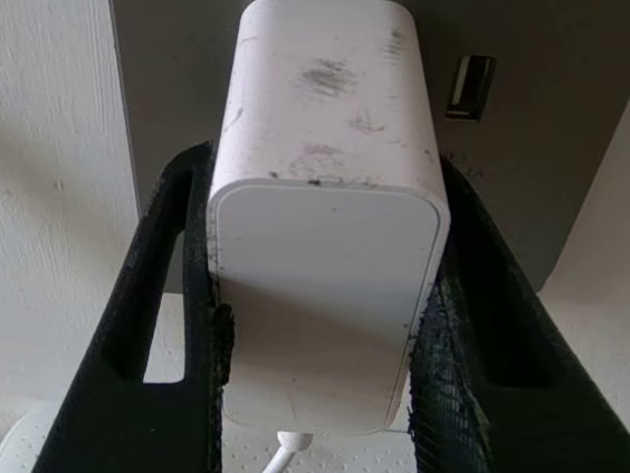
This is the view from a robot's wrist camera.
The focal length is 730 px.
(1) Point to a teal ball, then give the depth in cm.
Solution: I'd need a view that shows the teal ball, and this one doesn't.
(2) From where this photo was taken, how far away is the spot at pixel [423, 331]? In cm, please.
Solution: 10.5 centimetres
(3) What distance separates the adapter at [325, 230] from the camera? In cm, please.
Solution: 9.6 centimetres
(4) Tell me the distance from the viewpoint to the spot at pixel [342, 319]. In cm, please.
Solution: 10.8 centimetres
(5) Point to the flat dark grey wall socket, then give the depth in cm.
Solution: [565, 120], 14.2 centimetres
